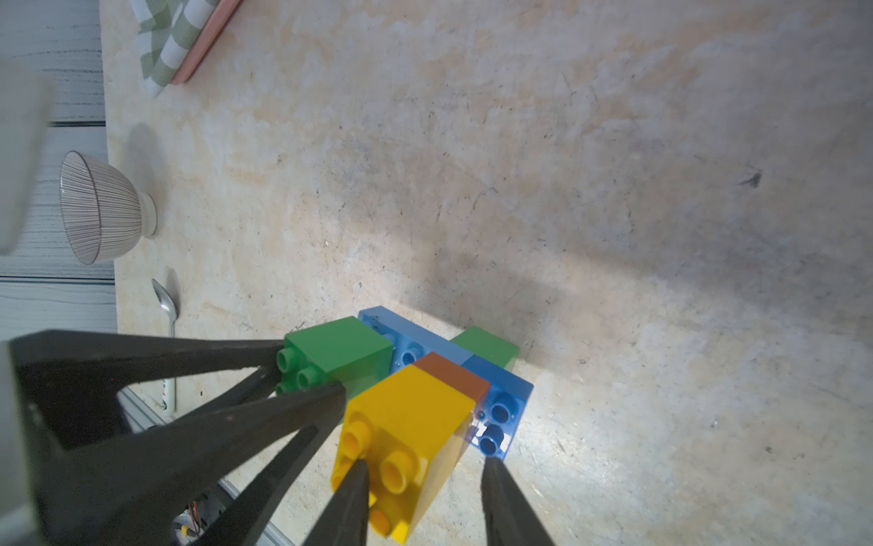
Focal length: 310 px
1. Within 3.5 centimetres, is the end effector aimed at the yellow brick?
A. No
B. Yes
B.
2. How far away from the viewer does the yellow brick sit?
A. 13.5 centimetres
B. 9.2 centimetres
B.
